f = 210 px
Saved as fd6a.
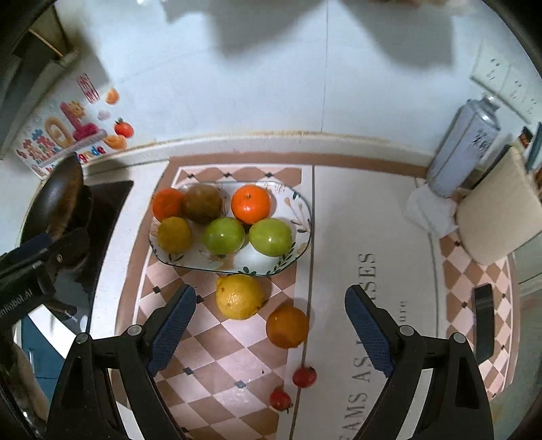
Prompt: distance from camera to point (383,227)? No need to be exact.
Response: roughly 0.32 m

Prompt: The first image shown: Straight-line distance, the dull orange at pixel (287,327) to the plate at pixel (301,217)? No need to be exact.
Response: roughly 0.17 m

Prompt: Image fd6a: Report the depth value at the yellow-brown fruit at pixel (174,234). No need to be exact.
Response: roughly 0.29 m

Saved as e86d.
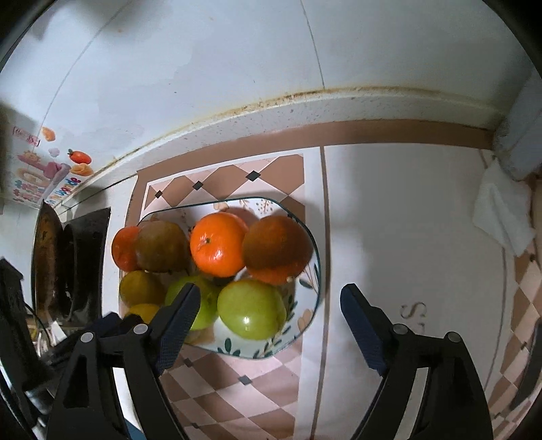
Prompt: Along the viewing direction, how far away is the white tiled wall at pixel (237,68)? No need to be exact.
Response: roughly 0.16 m

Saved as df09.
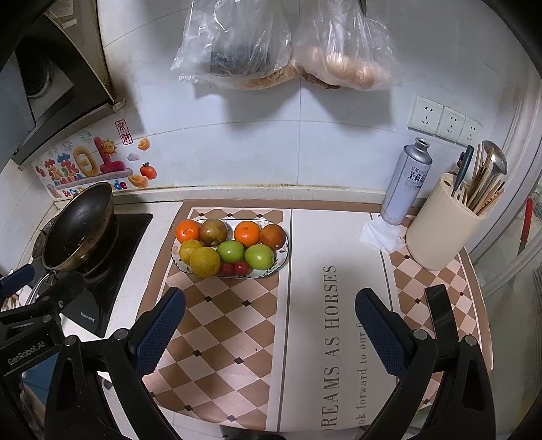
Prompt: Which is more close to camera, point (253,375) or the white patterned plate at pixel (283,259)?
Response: point (253,375)

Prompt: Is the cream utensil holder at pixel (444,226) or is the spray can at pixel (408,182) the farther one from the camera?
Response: the spray can

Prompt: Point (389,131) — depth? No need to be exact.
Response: roughly 0.40 m

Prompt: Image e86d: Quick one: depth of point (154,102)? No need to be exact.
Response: roughly 0.20 m

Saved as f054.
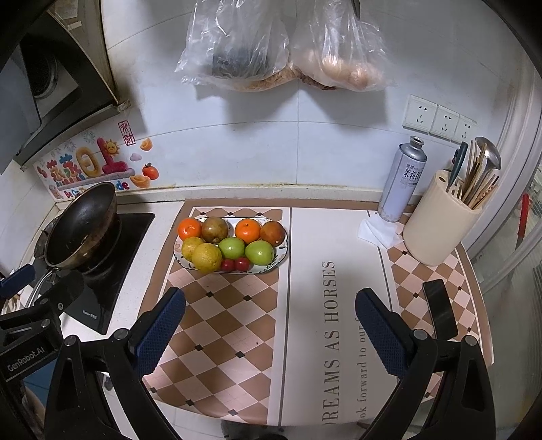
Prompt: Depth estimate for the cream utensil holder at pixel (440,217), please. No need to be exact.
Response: roughly 0.34 m

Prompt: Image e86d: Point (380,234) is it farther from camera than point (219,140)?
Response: nope

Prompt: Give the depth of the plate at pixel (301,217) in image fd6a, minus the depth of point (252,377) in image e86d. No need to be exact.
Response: 0.13 m

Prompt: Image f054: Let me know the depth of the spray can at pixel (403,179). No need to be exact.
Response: roughly 0.42 m

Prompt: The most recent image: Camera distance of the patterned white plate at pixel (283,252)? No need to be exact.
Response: roughly 0.46 m

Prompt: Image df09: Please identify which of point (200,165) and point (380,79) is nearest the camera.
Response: point (380,79)

